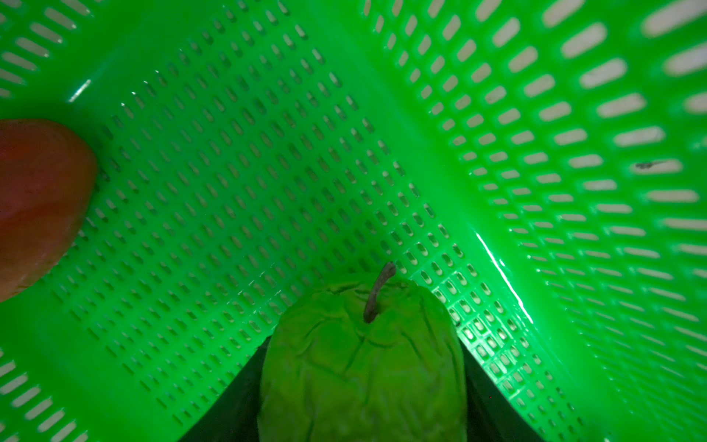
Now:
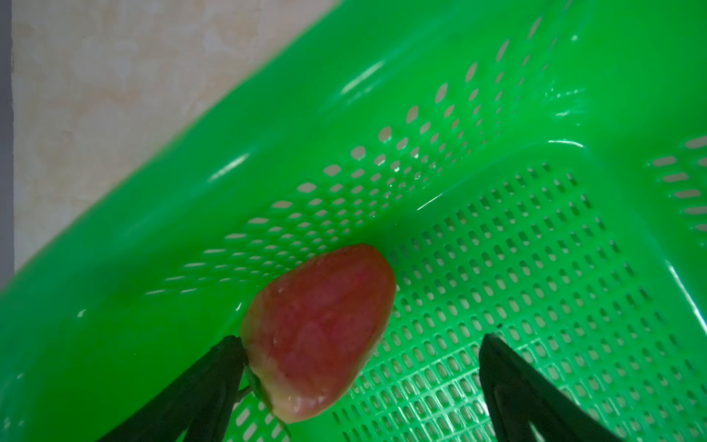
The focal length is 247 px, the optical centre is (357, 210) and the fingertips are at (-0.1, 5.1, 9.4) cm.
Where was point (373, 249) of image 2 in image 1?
[58, 132]
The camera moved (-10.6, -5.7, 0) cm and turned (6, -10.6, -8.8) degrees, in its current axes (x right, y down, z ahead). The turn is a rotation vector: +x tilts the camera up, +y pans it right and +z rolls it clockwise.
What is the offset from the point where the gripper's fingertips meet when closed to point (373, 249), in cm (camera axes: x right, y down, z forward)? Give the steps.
Match in image 1: (58, 132)
Lens distortion: small
Without the rotation = (58, 132) rotated by (-6, 10.6, 8.8) degrees = (167, 137)
Shift in x = 167 - 373 = -206 px
Pixels from centre = 167 - 357 = -190 px
Depth = (focal length × move right - pixels from centre × move ahead) / shift = (247 × (-10.6) - (-190) × 0) / (-206) = (-2618.2 - 0) / (-206) = -2618.2 / (-206) = 12.7 cm
Right of the camera = (x - centre x) × depth / focal length = (373 - 357) × 12.7 / 247 = 0.8 cm
Down from the camera = (y - centre y) × depth / focal length = (249 - 210) × 12.7 / 247 = 2.0 cm
Offset = (right, down, depth) - fingertips = (0.8, 2.0, 12.7) - (-0.1, 5.1, 9.4) = (0.9, -3.1, 3.3) cm
Is that point where the fingertips would close? no
